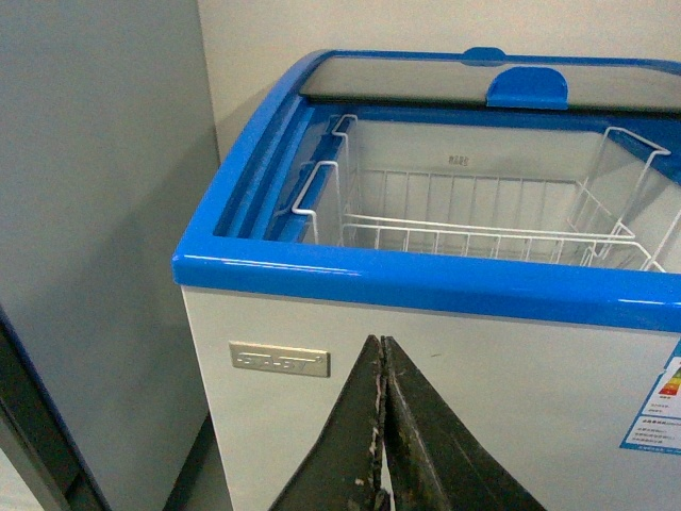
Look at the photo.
Nearer to camera: the spot at pixel (92,182), or the spot at pixel (298,203)?
The spot at pixel (298,203).

At what distance from the camera does the spot at pixel (90,245) appear?
About 0.511m.

What is the Euclidean distance between the spot at pixel (298,203) and the spot at pixel (90,245)?
About 0.297m.

So is the spot at pixel (447,466) further from the camera than 0.087m, would you say?
No.

